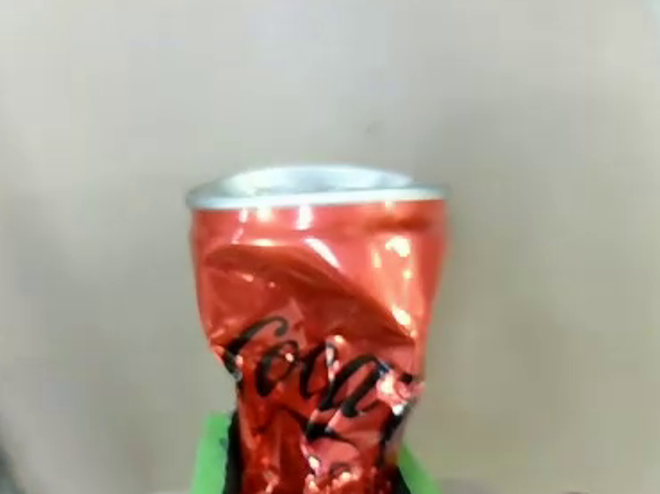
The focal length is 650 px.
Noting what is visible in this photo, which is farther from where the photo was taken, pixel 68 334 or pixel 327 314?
pixel 68 334

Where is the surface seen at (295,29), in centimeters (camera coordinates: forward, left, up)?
(18.5, 0.9, 6.4)

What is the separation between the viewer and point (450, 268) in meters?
0.200

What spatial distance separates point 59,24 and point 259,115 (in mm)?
71

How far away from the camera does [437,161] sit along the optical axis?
0.629 ft

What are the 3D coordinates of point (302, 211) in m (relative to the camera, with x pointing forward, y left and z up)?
(0.120, 0.005, 0.007)

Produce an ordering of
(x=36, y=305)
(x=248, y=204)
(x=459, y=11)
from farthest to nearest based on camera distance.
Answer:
(x=36, y=305)
(x=459, y=11)
(x=248, y=204)

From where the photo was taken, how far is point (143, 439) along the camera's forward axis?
0.220 m

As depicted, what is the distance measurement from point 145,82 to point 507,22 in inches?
4.33

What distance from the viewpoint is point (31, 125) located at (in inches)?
7.68

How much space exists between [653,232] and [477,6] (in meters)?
0.089

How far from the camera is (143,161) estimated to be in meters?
0.196

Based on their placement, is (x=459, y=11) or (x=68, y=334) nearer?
(x=459, y=11)

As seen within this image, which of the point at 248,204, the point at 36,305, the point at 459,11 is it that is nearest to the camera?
the point at 248,204

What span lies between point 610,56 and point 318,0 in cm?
8.9

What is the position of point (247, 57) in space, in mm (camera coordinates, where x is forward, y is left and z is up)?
(187, 24, 56)

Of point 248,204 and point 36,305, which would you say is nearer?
point 248,204

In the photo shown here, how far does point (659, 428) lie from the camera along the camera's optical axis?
0.682ft

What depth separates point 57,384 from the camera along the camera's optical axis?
217 millimetres

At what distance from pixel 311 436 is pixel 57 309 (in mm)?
124

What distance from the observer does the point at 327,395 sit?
12.5cm

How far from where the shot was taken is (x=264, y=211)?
12.0cm

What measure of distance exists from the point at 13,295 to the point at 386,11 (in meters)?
0.155
